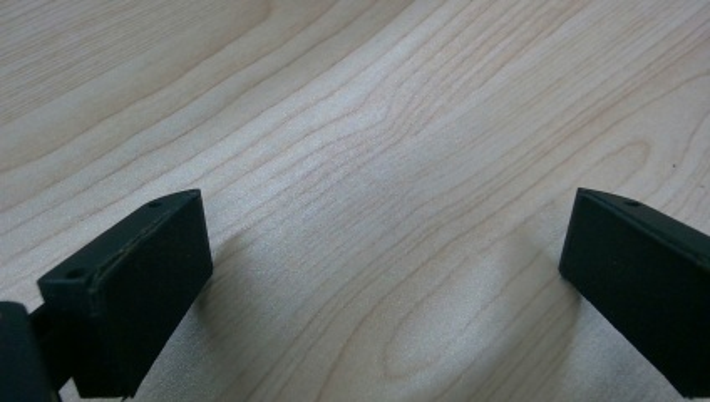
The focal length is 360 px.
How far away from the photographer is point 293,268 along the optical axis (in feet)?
0.22

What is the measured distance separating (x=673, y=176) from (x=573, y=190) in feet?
0.07

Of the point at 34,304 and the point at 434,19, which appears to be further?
the point at 434,19

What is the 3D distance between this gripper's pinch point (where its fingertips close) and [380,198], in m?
0.04

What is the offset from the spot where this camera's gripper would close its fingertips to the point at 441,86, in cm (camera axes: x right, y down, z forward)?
(1.0, -2.9, -2.6)

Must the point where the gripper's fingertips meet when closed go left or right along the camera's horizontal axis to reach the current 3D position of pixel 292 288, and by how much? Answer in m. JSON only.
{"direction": "left", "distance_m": 0.021}

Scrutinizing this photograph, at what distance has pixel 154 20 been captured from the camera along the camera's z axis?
0.304 ft

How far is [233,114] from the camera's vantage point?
81 mm

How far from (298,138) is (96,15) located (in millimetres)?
66

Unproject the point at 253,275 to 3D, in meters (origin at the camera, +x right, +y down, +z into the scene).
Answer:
(-0.019, 0.014, 0.067)

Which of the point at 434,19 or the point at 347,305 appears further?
the point at 434,19

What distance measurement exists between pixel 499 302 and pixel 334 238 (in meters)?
0.03

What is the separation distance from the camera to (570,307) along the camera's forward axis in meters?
0.07

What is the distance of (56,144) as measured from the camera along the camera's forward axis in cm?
7.8

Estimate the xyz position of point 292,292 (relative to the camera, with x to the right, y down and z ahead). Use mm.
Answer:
(-12, 17, 66)

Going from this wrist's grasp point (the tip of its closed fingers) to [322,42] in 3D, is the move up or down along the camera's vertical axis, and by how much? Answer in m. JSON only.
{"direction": "up", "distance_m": 0.041}

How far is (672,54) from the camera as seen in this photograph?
0.09 m

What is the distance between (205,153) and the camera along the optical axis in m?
0.08

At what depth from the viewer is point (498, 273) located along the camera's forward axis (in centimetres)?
6.9

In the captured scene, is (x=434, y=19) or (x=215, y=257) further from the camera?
(x=434, y=19)

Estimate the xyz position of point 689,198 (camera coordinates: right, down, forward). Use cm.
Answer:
(7.0, -0.1, 7.5)

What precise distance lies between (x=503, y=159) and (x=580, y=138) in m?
0.02

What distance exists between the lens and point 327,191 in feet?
0.24

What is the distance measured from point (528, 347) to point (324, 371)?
3.6 centimetres
